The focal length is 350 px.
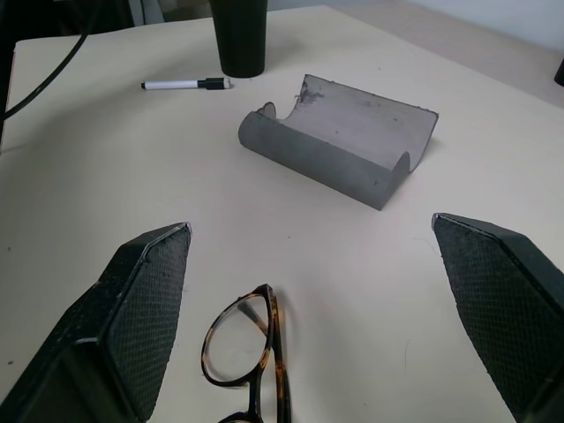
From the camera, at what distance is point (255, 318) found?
0.205m

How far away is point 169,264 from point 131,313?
0.072ft

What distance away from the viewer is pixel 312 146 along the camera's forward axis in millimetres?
297

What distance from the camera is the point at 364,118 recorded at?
35.8 centimetres

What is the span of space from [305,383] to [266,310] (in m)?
0.047

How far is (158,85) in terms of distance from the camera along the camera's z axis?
16.96 inches

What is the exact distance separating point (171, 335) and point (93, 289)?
0.088ft

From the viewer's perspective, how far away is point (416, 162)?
32.2cm

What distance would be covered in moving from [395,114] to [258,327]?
0.252m

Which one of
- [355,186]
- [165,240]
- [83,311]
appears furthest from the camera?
[355,186]

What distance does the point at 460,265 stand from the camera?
89 mm

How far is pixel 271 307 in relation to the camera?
7.99 inches

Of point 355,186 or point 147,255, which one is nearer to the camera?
point 147,255

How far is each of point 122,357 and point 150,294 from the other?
0.047 ft

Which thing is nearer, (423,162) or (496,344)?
(496,344)

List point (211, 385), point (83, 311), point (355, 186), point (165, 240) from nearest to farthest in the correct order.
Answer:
point (83, 311) < point (165, 240) < point (211, 385) < point (355, 186)

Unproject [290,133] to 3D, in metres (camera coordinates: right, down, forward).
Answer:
(0.007, -0.068, 0.305)

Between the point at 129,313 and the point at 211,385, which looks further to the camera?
the point at 211,385

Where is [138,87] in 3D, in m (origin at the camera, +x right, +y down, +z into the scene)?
(-0.183, -0.157, 0.435)

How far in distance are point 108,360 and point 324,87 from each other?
370 millimetres

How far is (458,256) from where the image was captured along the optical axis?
0.090 metres

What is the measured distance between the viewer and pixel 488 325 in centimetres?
7.7

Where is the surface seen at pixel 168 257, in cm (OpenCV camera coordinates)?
(-2.8, 1.1, 8.4)
